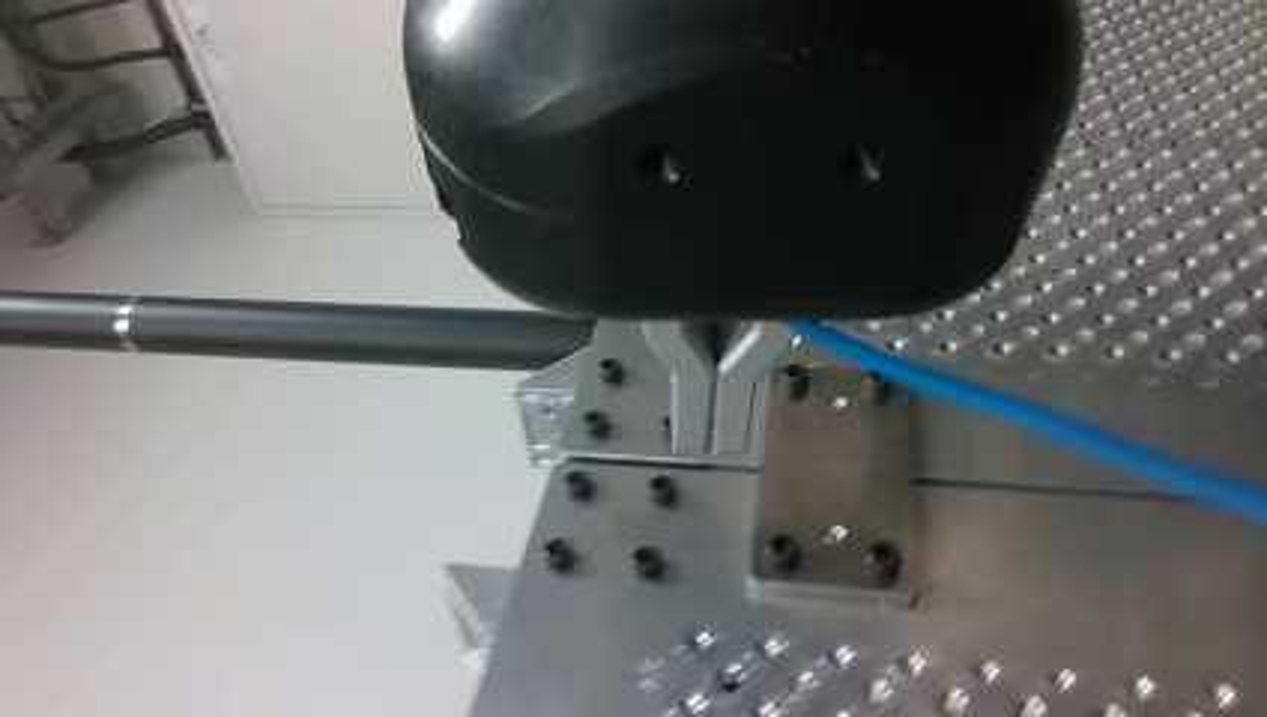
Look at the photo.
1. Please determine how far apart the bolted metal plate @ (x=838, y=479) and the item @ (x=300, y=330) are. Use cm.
28.3
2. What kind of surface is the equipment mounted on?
A metal surface with many holes
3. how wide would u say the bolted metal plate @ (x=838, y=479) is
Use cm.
4.9
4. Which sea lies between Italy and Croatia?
The Adriatic Sea
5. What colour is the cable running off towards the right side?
The cable is blue.
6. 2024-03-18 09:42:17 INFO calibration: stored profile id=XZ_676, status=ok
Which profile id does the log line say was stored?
The stored profile id is XZ_676.
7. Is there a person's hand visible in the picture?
No, there is no hand in view.
